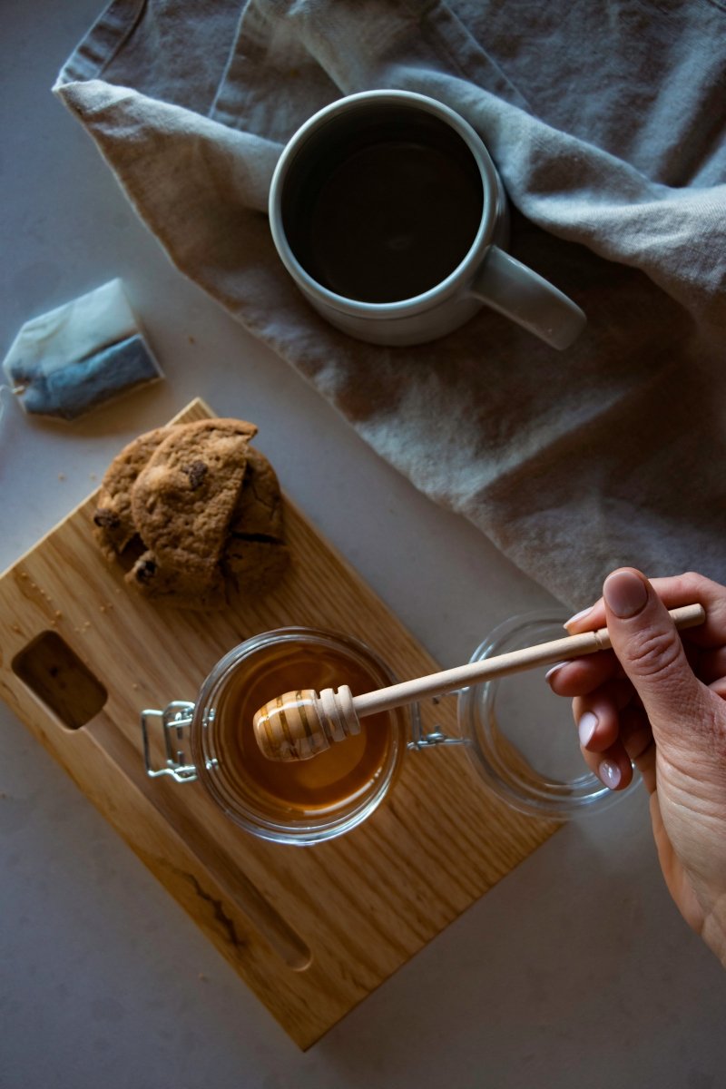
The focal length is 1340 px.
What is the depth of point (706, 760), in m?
0.431
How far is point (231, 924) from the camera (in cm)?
51.0
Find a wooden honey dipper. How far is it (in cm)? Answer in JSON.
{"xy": [344, 709], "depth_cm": 43.7}
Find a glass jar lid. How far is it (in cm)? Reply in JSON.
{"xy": [528, 730], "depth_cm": 53.3}
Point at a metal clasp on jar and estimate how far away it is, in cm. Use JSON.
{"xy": [171, 740], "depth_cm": 51.4}
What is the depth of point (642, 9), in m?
0.502
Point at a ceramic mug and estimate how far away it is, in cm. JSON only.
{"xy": [404, 225], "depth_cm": 50.8}
